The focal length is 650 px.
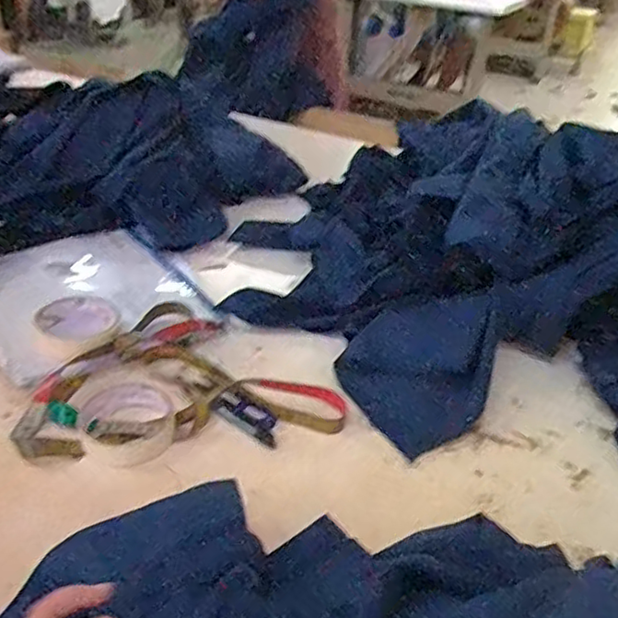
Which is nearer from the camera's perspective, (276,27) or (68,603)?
(68,603)

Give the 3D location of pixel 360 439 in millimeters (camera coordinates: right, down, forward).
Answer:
(47, 120, 591)

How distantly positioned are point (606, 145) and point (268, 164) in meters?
0.514

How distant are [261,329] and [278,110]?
1203mm

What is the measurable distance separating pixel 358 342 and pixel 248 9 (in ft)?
4.250

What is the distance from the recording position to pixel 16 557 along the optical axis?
48.3 cm

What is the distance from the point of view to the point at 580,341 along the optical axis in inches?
26.76

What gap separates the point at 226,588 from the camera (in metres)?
0.391

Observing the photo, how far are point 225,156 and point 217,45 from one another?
731 millimetres

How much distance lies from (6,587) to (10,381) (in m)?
0.228

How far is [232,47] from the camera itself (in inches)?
64.48

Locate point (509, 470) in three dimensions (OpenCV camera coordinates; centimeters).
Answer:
(17.8, 14.3, 56.7)

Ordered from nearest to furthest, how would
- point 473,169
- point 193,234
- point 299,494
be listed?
point 299,494 → point 473,169 → point 193,234

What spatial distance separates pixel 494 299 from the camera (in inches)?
26.30

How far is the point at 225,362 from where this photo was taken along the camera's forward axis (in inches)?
27.05

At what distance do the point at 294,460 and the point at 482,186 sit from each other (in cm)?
39.3

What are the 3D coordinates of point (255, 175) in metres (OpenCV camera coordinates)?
(-0.086, -0.214, 1.044)

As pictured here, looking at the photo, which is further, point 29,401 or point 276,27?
point 276,27

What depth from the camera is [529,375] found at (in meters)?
0.672

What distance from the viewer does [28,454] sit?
556 mm

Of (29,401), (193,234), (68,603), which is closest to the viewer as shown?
(68,603)

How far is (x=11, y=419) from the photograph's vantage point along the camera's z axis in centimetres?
59.3
